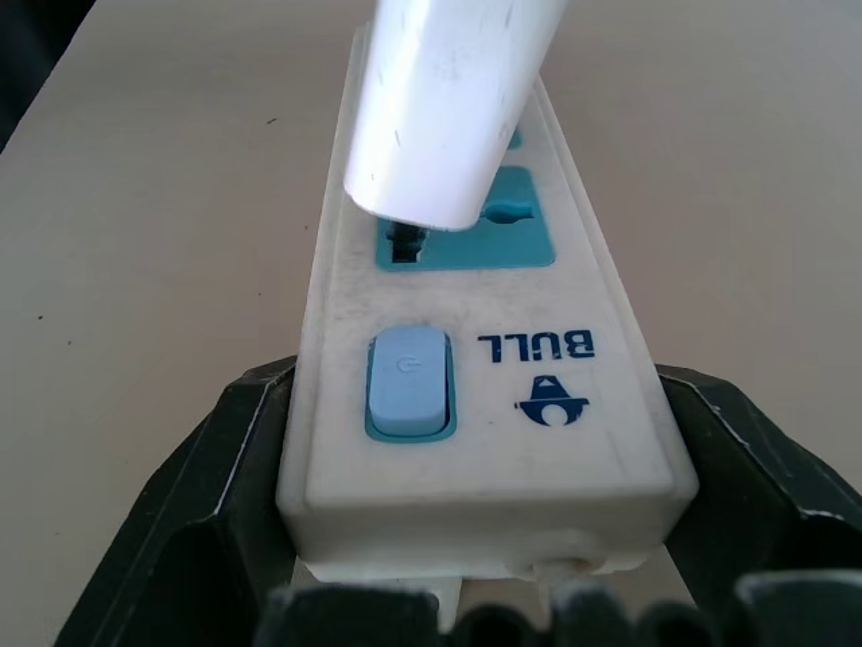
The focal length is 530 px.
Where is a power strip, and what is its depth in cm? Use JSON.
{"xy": [560, 471], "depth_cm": 7.0}
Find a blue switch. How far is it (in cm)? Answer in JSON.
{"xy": [408, 390], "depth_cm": 7.6}
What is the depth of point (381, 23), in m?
0.074
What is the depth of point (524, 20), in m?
0.071
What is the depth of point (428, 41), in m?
0.070
